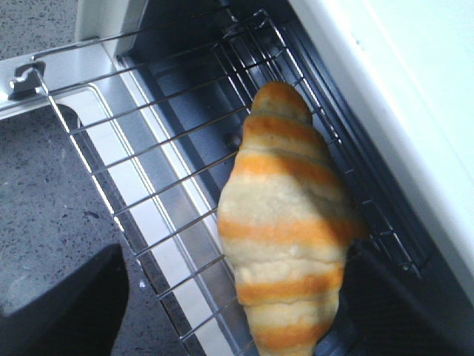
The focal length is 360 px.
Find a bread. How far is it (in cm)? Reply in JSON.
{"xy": [289, 222], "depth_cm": 16.9}
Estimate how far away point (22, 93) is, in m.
0.21
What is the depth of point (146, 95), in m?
0.24
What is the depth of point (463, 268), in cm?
10.7
